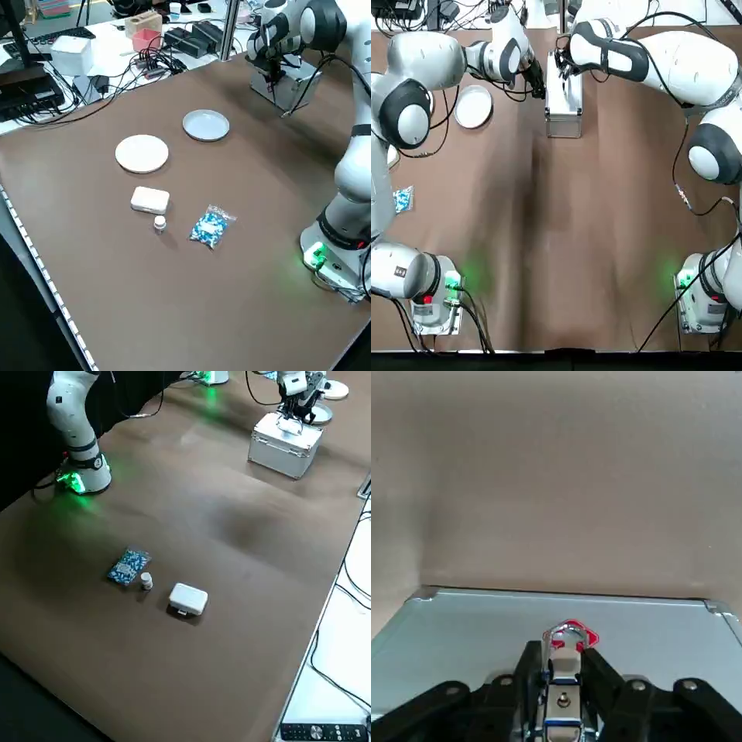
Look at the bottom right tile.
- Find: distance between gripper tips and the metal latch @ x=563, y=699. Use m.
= 0.02
